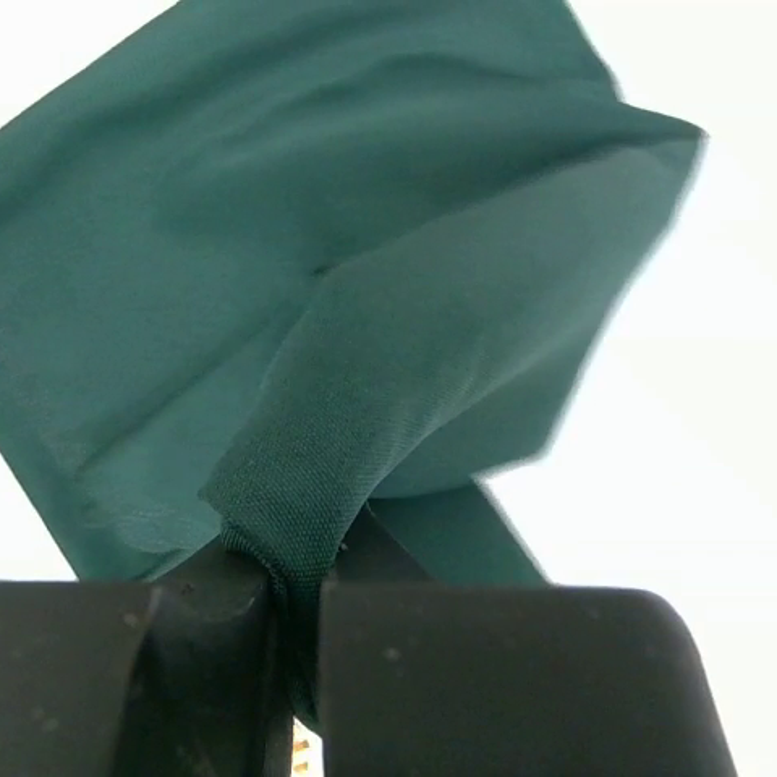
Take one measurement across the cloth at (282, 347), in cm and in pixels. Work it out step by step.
True size ≈ 35.9 cm
Opposite edges: (43, 515), (628, 105)
Size in pixels = √((628 - 43)² + (515 - 105)²) = 714 px
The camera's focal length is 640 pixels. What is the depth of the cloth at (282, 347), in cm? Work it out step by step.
Depth = focal length × true size / size in pixels = 640 × 35.9 / 714 = 32.2 cm
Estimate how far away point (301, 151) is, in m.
0.301
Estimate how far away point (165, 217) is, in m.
0.320
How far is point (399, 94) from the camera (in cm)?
29.5
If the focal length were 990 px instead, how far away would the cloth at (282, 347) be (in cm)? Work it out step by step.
Depth = focal length × true size / size in pixels = 990 × 35.9 / 714 = 49.8 cm
